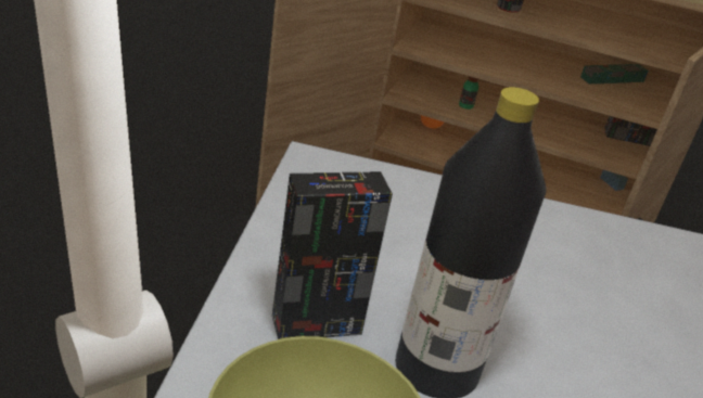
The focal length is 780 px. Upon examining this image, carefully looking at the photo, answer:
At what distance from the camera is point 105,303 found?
46.3 cm

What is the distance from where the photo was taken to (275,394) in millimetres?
713

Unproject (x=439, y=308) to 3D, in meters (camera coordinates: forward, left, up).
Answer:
(0.713, -0.080, -0.100)

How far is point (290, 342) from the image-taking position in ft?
2.340

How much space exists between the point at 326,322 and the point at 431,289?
14.1 centimetres

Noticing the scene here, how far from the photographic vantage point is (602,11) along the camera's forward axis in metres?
2.245

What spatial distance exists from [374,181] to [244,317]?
8.40 inches

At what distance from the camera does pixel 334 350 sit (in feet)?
2.373

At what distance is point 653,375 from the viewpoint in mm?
845

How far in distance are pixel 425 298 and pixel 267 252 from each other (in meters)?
0.259

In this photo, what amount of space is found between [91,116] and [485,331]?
17.37 inches

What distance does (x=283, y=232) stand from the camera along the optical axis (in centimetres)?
75.9

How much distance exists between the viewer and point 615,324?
0.905 meters

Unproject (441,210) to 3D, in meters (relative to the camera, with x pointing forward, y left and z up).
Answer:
(0.679, -0.077, -0.010)

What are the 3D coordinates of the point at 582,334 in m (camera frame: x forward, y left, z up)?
(0.882, -0.256, -0.151)

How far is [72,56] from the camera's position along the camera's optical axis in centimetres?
39.7
